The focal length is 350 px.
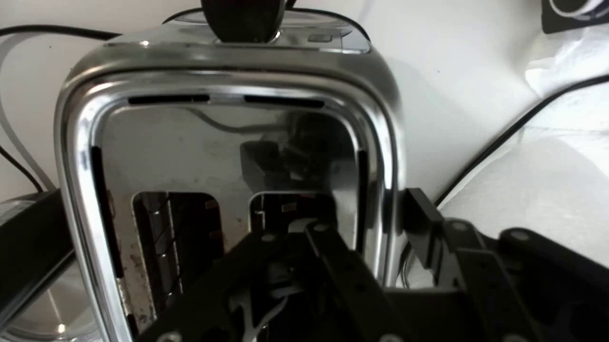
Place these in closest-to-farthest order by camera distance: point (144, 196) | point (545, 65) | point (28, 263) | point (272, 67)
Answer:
point (272, 67), point (144, 196), point (28, 263), point (545, 65)

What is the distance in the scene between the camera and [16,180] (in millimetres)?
354

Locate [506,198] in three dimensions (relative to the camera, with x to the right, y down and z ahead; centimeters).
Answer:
(18.7, 2.4, 32.7)

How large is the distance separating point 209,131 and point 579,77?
395 mm

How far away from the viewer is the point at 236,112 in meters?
0.127

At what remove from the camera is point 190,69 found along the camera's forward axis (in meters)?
0.123

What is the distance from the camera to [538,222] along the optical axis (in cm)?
28.9

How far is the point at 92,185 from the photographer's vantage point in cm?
13.5

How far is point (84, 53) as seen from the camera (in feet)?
1.056

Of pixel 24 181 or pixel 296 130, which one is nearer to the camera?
pixel 296 130

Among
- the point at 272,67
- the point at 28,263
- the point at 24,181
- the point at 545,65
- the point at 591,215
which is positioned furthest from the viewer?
the point at 24,181

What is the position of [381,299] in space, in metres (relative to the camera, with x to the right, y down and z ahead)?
(0.018, 0.030, 0.082)

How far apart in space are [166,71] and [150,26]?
23.8cm

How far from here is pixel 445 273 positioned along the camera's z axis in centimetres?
12.0

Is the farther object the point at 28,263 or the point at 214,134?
the point at 28,263

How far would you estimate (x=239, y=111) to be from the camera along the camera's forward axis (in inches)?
5.01

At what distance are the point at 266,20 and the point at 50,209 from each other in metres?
0.170

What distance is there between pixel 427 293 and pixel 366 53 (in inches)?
3.81

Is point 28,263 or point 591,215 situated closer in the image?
point 28,263

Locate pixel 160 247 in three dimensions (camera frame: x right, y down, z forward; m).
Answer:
(-0.069, 0.035, 0.164)

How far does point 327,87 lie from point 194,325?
3.38 inches

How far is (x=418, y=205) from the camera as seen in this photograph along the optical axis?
0.490 ft

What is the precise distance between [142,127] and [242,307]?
0.249 ft
